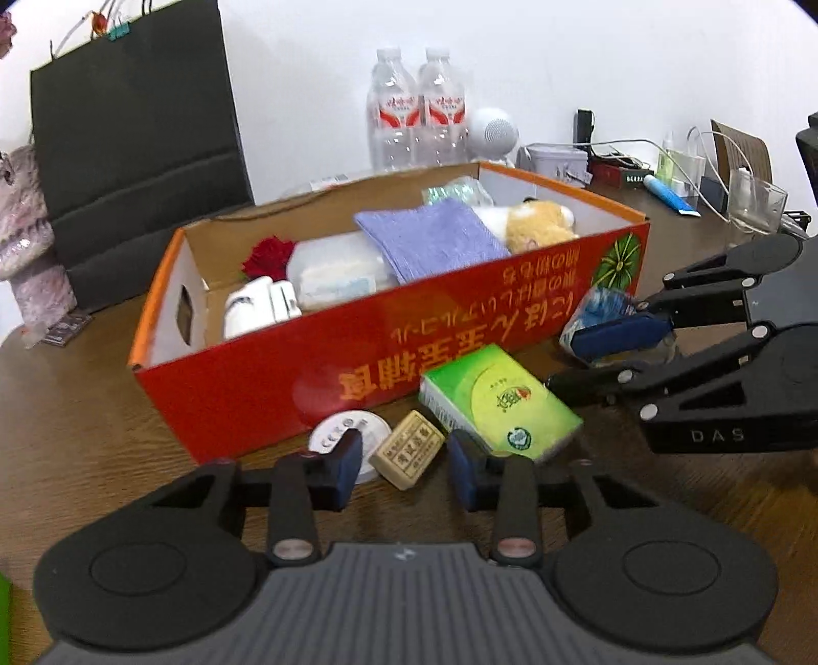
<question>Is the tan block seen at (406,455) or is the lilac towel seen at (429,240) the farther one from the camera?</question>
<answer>The lilac towel</answer>
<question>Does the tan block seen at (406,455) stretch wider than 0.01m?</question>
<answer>Yes</answer>
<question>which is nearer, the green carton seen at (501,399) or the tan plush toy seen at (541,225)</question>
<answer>The green carton</answer>
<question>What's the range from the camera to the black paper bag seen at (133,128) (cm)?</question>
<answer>Approximately 27.6cm</answer>
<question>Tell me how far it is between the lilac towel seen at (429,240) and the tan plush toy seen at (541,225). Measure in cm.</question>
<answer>Approximately 8.8cm</answer>
